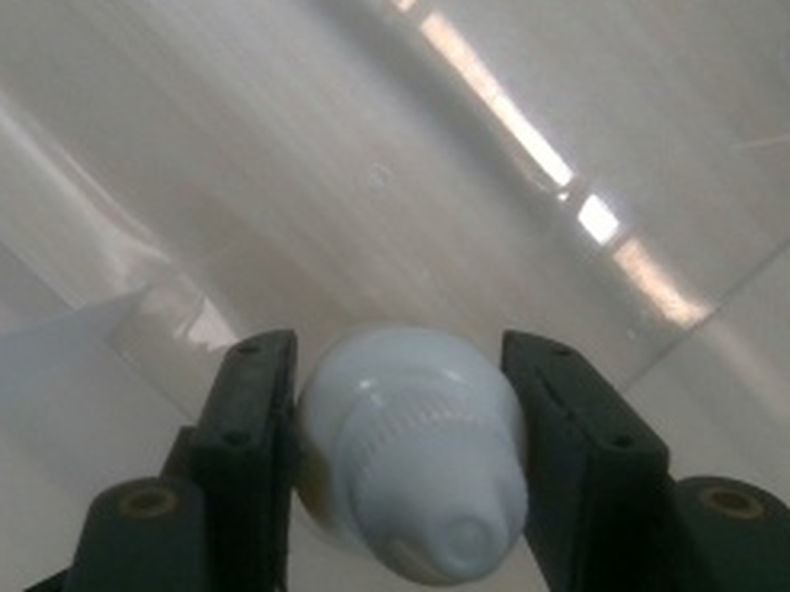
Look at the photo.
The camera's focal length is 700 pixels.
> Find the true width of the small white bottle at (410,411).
2.6 centimetres
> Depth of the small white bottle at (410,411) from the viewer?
8.0 centimetres
